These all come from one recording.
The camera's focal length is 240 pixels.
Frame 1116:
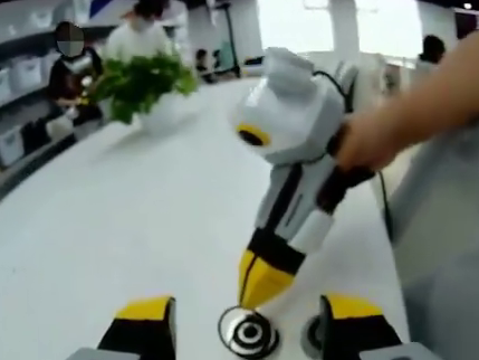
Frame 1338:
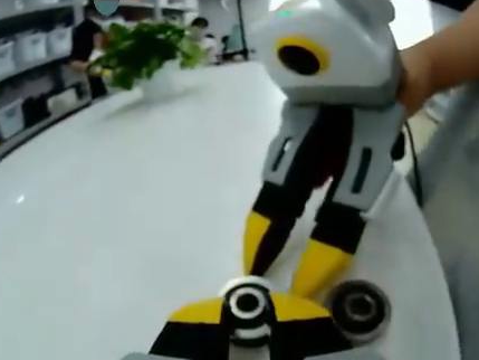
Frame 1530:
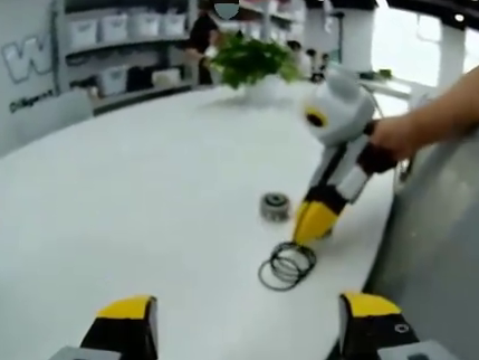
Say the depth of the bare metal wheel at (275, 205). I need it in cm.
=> Estimated at 29.9 centimetres.
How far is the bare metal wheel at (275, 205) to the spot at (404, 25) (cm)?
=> Estimated: 537.0 centimetres.
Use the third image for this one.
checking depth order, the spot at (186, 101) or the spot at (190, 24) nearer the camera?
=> That's the spot at (186, 101).
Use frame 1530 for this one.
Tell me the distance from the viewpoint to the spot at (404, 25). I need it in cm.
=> 314.6 centimetres, roughly.
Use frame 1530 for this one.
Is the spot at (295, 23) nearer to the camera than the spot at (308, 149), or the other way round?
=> That would be the spot at (308, 149).
